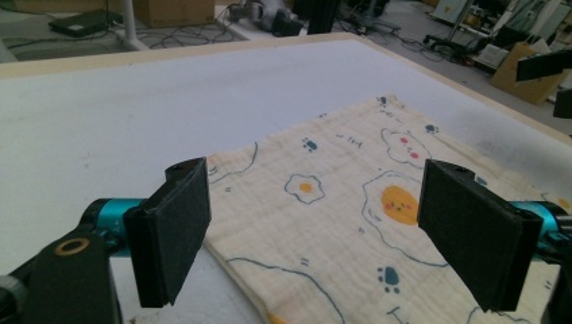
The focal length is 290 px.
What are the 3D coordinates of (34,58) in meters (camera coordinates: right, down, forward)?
(-1.261, -0.517, 1.455)

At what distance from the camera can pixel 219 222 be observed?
179mm

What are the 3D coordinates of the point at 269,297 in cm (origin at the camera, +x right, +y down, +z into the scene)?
(-0.9, 7.0, 15.0)

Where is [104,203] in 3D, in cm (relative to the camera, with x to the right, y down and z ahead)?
(-4.8, 1.1, 7.7)

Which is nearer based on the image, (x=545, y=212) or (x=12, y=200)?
(x=545, y=212)

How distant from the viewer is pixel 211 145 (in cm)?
23.2

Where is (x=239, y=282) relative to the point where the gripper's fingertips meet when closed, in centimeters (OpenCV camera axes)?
(-3.4, 5.6, 4.0)

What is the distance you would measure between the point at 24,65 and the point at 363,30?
338.0cm

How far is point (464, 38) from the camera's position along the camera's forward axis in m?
3.54

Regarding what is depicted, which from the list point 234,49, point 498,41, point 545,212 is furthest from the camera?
point 498,41

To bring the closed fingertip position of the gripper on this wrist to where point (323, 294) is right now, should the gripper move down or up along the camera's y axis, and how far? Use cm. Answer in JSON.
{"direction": "down", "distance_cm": 6.4}

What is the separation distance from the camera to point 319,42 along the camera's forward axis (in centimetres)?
48.3

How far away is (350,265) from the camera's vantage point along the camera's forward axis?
0.573 feet

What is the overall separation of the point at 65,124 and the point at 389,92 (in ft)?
1.14

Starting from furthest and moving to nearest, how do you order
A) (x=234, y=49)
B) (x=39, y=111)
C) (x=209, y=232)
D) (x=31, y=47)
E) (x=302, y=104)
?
(x=31, y=47), (x=234, y=49), (x=302, y=104), (x=39, y=111), (x=209, y=232)

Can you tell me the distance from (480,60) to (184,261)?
11.997 ft

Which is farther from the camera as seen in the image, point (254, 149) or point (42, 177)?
point (254, 149)

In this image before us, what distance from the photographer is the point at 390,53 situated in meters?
0.55

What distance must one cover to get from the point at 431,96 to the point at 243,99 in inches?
10.48

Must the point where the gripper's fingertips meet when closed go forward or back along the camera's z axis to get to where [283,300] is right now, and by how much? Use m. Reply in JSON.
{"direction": "forward", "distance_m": 0.037}

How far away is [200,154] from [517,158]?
33.2 centimetres

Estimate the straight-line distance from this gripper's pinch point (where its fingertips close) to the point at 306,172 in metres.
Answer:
0.12

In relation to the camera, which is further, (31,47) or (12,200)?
(31,47)

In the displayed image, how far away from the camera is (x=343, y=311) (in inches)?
6.02

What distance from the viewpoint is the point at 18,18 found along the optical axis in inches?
68.78

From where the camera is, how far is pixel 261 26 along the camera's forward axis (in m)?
2.34

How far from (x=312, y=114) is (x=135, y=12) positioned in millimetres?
2323
